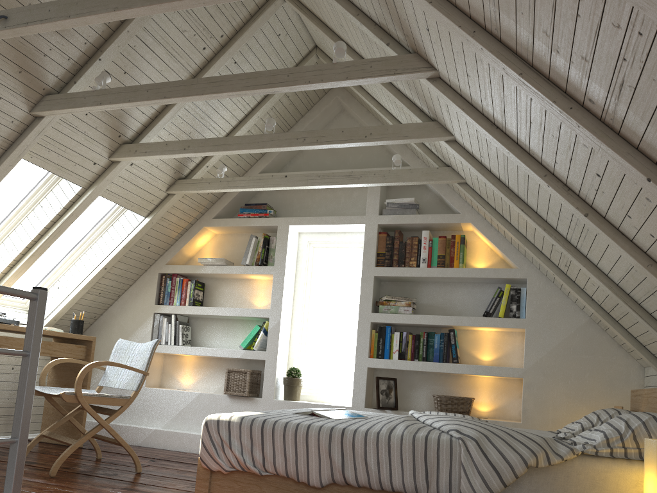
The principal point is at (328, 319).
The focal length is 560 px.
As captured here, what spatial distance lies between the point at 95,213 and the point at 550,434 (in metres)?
3.41

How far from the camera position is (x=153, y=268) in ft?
15.3

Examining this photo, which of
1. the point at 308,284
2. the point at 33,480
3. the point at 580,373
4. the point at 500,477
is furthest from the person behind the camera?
the point at 308,284

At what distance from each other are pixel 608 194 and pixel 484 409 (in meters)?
2.29

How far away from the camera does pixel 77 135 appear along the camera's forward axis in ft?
10.6

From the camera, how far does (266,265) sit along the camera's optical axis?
173 inches

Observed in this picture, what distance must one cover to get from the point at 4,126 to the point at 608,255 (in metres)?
2.98

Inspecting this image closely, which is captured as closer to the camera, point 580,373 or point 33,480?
point 33,480

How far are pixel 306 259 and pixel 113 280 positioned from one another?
1.54 m

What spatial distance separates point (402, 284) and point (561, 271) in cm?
125

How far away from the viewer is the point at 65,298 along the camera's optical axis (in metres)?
4.29

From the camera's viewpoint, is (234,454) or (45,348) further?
(45,348)

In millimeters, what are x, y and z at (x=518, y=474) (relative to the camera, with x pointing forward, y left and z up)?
(1769, -595, -483)

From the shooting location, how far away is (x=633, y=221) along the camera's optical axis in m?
1.84

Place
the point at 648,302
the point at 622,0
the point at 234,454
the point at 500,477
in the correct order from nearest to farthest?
1. the point at 622,0
2. the point at 500,477
3. the point at 234,454
4. the point at 648,302

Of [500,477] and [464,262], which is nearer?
[500,477]

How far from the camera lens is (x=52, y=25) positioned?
215cm

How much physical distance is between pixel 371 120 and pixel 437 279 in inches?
51.3

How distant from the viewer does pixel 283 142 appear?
10.2ft

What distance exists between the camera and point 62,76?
290cm

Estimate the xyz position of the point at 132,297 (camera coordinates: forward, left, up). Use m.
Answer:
(4.69, 1.63, 0.19)

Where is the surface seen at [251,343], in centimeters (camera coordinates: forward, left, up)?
(439, 60, -19)

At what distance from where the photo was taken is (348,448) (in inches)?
79.8
